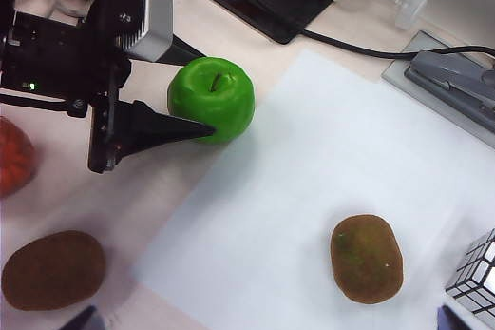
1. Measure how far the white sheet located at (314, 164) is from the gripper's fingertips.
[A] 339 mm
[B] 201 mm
[A] 339 mm
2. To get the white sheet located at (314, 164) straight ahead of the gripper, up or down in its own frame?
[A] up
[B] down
[B] down
